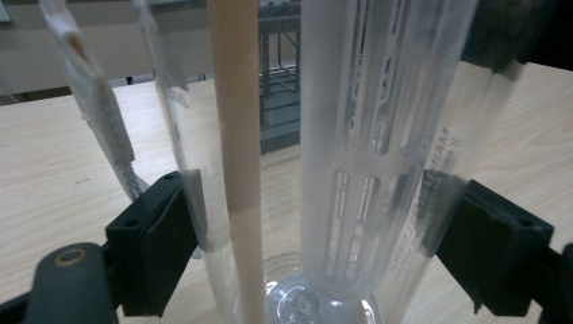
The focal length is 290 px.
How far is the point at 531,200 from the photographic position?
203 mm

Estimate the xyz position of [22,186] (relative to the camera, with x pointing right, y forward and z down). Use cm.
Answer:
(-19.2, 21.1, 1.8)

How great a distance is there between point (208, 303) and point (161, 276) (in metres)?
0.079

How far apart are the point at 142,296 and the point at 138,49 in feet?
5.377

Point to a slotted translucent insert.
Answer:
(365, 135)

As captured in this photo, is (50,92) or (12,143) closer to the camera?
(12,143)

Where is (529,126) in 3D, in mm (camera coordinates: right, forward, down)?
(248, 298, -37)

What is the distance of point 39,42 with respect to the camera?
1.230m

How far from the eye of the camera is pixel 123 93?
0.363 meters

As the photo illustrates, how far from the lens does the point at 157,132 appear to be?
27.9 cm

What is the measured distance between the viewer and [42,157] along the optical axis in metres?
0.243

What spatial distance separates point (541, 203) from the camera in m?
0.201

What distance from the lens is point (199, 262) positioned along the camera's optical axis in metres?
0.159

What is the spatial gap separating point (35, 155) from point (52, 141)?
0.024 metres

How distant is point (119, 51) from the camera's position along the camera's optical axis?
4.584ft

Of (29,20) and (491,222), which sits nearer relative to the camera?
(491,222)

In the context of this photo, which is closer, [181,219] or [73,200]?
[181,219]

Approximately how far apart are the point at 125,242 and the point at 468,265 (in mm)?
85

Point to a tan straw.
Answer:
[238,135]
